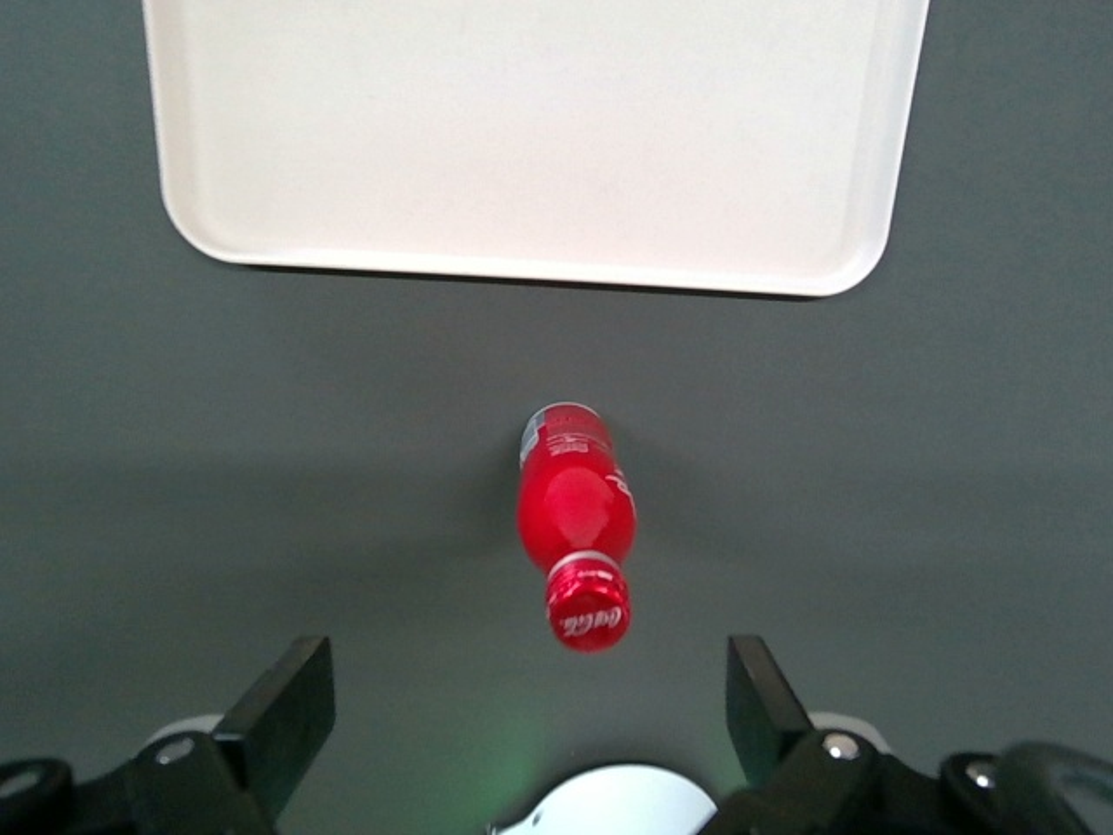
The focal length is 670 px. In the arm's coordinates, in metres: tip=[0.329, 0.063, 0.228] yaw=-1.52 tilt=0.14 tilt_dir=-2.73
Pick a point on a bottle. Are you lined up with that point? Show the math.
Bottle: pixel (576, 515)
Where the gripper would land: (527, 404)
Error right in the picture ≈ 0.018 m
Error up in the picture ≈ -0.011 m
Picture right, in the arm's axes = (cos(yaw), sin(yaw)) = (cos(-1.52), sin(-1.52)) = (0.051, -0.999)
Picture up, in the arm's axes = (-sin(yaw), cos(yaw)) = (0.999, 0.051)
Move = error right · picture right + error up · picture up = 0.018 · (0.051, -0.999) + (-0.011) · (0.999, 0.051) = (-0.010, -0.019) m
Target = tip + move = (0.329, 0.063) + (-0.010, -0.019) = (0.319, 0.044) m
Length of the move = √((-0.010)² + (-0.019)²) = 0.021 m
Lined up (within 0.02 m)? 0.021 ≥ 0.02, so no
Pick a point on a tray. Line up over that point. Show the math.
Tray: pixel (522, 140)
Where the gripper would land: (527, 404)
Error right in the picture ≈ 0.002 m
Error up in the picture ≈ 0.143 m
Picture right, in the arm's axes = (cos(yaw), sin(yaw)) = (cos(-1.52), sin(-1.52)) = (0.051, -0.999)
Picture up, in the arm's axes = (-sin(yaw), cos(yaw)) = (0.999, 0.051)
Move = error right · picture right + error up · picture up = 0.002 · (0.051, -0.999) + 0.143 · (0.999, 0.051) = (0.143, 0.005) m
Target = tip + move = (0.329, 0.063) + (0.143, 0.005) = (0.472, 0.068) m
Length of the move = √(0.143² + 0.005²) = 0.143 m
Already lined up (within 0.02 m)? 0.143 ≥ 0.02, so no
